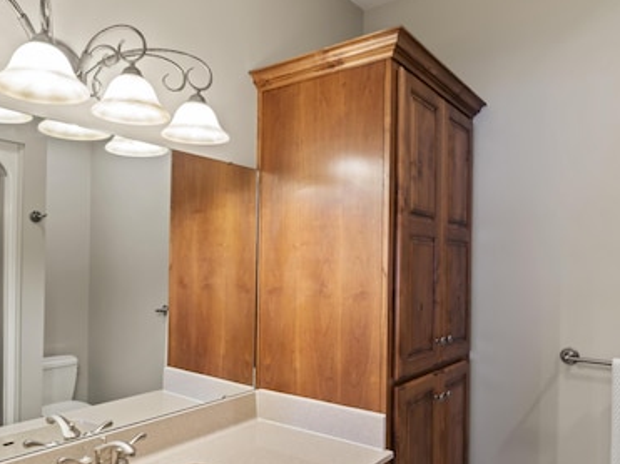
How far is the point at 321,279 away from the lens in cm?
169

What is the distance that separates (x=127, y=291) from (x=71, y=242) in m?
0.23

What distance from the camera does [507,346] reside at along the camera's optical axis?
2.07 m

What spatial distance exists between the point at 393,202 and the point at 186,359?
86 cm

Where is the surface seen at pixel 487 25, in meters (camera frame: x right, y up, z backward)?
(0.76, 0.88, -2.24)

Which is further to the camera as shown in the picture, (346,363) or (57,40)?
(346,363)

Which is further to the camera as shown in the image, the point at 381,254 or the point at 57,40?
the point at 381,254

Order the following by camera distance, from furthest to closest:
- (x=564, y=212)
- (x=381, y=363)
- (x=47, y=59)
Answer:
(x=564, y=212)
(x=381, y=363)
(x=47, y=59)

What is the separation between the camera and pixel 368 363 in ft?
5.14

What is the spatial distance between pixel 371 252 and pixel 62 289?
3.01ft

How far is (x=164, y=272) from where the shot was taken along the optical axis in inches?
62.9

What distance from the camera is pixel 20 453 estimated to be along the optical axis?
1.15 metres

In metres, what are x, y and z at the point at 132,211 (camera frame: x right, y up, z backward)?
(-0.55, 0.06, -1.51)

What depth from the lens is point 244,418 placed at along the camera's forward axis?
1743mm

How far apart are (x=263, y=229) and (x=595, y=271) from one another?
128 cm

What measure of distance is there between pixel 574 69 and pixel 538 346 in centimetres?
110

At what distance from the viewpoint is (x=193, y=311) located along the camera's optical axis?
1.69m

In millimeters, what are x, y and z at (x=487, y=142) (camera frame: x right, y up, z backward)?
(755, 377, -2185)

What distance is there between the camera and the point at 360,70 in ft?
5.45

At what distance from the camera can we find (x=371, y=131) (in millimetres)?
1630

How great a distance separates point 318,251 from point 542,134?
3.54ft

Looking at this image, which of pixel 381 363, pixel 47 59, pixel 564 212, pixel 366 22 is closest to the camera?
pixel 47 59

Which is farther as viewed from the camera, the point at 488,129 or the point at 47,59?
the point at 488,129
